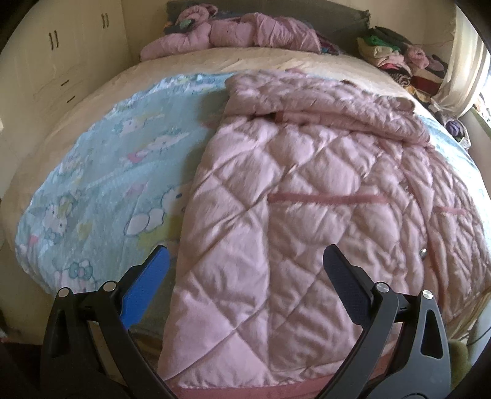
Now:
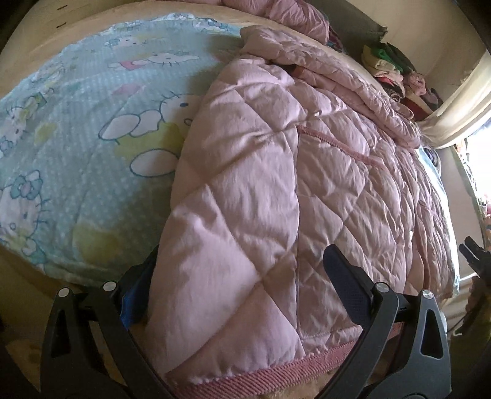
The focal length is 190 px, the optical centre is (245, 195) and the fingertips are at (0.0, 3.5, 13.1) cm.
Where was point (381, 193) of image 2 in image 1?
[366, 231]
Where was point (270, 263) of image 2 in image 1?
[242, 318]
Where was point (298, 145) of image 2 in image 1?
[269, 214]
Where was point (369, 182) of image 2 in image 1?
[351, 225]
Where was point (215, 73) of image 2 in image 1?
[202, 150]
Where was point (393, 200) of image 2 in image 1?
[384, 234]
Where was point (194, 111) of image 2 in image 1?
[186, 202]
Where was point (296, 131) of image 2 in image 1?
[265, 201]
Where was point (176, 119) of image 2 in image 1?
[175, 210]
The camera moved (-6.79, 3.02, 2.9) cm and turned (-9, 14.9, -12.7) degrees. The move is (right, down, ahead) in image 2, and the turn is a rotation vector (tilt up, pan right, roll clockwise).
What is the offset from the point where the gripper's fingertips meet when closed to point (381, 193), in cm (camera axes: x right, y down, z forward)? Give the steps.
Same point in image 1: (366, 231)
Lens distortion: too large to triangulate
Depth by eye ≈ 15.0 cm
Right of the camera ≈ 13.2 cm
Down from the camera ≈ -0.2 cm
From the fingertips = (right, down, depth) − fingertips = (13.2, -0.2, 15.0) − (0.0, 3.5, 13.1) = (13.2, -3.7, 1.9) cm
Is that point where the fingertips would close? no
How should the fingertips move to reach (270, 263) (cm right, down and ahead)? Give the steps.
Same point in image 1: (242, 318)
Lens distortion: large, but it has little effect on this depth
Corrected for the turn = (242, 318) rotated by (9, -14.9, 12.7) degrees = (170, 276)
Parallax in x = 170 − 270 = -100 px
Pixels from centre = 170 − 245 = -75 px
Depth = (focal length × move right − pixels from centre × move ahead) / parallax = (190 × (-6.79) − (-75) × 2.9) / (-100) = (-1290.1 − (-217.5)) / (-100) = -1072.6 / (-100) = 10.7 cm
Right of the camera ≈ 1.5 cm
Down from the camera ≈ 4.0 cm
From the fingertips = (right, down, depth) − fingertips = (1.5, 4.0, 10.7) − (0.0, 3.5, 13.1) = (1.5, 0.5, -2.4) cm
Is that point where the fingertips would close? yes
